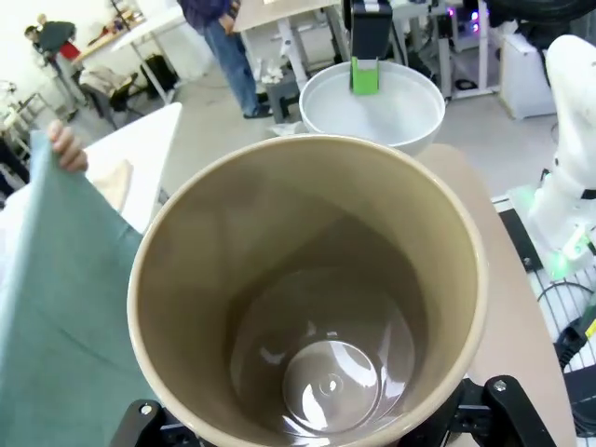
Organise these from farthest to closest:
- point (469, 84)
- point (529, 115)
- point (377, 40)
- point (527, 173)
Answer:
point (469, 84), point (529, 115), point (527, 173), point (377, 40)

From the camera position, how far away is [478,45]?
232.1 cm

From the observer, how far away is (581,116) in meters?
0.366

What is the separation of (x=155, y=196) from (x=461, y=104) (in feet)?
6.826

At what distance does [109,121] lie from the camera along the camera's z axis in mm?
2790

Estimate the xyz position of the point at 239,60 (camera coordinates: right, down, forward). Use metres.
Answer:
(-0.371, -1.068, 1.953)

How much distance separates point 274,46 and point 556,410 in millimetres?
3475

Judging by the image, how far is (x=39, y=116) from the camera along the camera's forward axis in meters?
3.617

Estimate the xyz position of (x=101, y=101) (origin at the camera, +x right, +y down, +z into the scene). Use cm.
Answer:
(-180.4, -117.7, 259.5)

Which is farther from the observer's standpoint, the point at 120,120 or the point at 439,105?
the point at 120,120

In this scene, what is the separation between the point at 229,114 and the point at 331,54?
1.061 meters

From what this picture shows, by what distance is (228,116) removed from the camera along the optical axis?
244.4 cm

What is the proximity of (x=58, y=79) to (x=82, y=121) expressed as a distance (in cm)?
104.7

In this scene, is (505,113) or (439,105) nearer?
(439,105)

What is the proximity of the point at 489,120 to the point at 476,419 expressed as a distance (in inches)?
90.61

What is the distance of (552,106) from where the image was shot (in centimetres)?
169.4

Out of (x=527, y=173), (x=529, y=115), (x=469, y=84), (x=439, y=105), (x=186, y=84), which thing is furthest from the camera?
(x=186, y=84)

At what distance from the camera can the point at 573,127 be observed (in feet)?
1.301

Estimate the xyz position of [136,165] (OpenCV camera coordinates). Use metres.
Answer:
(-0.473, -0.187, 0.903)

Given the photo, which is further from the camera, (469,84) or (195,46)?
(195,46)

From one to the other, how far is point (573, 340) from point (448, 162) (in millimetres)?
410

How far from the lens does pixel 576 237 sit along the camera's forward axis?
0.490 meters

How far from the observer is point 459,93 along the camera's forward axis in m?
2.013
